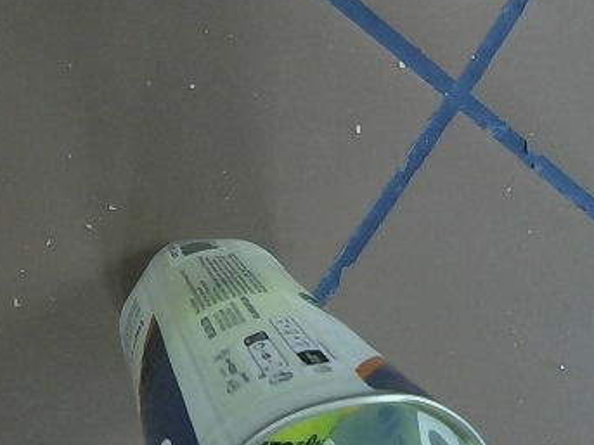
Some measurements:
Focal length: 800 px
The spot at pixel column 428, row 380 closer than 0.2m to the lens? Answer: no
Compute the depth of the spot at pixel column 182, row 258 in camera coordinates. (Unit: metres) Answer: 0.324
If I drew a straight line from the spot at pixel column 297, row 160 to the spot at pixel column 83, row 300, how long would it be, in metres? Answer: 0.111
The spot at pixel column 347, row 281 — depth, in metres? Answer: 0.388
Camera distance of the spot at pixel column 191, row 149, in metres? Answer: 0.360
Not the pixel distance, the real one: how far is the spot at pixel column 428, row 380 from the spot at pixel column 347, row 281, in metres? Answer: 0.071
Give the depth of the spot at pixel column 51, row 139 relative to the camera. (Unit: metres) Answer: 0.345
